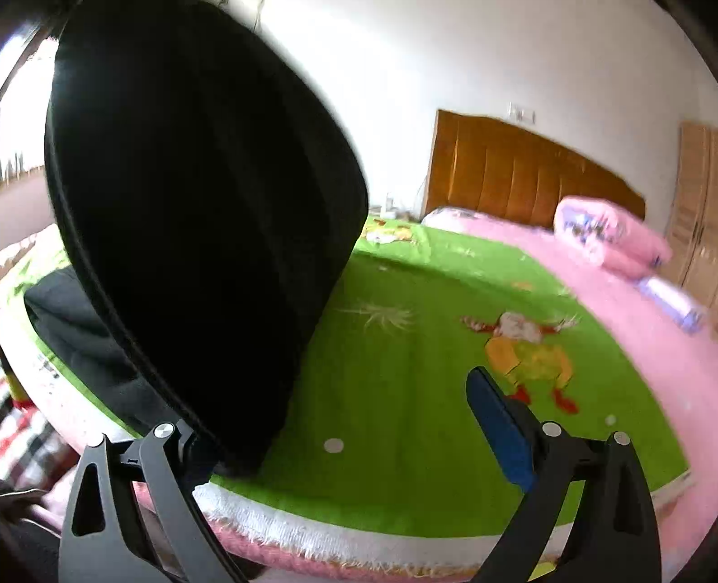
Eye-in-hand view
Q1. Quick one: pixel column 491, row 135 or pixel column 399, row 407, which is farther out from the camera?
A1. pixel column 491, row 135

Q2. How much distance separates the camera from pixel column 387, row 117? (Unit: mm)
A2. 1386

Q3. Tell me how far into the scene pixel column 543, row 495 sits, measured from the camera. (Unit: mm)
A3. 40

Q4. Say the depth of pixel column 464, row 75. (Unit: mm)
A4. 1194

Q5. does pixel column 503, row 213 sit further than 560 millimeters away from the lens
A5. Yes

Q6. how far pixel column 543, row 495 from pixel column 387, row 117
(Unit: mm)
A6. 1713

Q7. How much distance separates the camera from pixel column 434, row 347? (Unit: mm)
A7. 204

